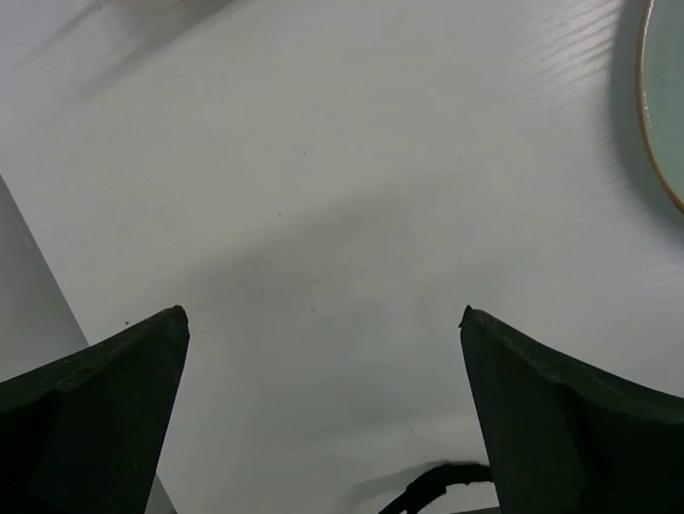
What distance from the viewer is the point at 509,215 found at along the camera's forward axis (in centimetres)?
22.4

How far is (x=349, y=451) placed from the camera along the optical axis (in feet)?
0.926

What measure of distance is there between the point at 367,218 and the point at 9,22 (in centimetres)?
24.6

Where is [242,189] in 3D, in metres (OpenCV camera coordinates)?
(-0.055, -0.037, 0.262)

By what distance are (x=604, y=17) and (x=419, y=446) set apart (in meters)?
0.229

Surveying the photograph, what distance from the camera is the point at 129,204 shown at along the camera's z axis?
287 mm

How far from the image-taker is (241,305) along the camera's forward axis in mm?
281

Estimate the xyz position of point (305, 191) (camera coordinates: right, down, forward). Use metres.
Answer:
(-0.019, -0.035, 0.252)

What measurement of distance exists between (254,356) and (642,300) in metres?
0.208

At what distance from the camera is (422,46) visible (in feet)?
0.714

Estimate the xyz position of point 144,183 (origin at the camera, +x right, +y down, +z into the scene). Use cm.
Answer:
(-11.7, -4.4, 28.1)

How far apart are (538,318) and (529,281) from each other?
0.020m

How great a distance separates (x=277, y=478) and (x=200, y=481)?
62mm

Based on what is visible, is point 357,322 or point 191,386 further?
point 191,386

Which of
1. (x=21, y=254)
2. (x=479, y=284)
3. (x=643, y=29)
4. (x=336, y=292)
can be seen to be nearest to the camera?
(x=643, y=29)

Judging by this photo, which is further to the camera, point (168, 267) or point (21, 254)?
point (21, 254)

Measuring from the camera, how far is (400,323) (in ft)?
0.831

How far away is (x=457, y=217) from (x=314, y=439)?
0.160 m

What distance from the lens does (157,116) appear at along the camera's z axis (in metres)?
0.267

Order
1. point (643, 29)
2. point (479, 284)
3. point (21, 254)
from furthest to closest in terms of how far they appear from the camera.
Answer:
point (21, 254)
point (479, 284)
point (643, 29)

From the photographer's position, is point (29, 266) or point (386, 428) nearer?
point (386, 428)

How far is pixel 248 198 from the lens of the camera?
26.3 centimetres

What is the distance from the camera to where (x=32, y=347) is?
37.9 centimetres
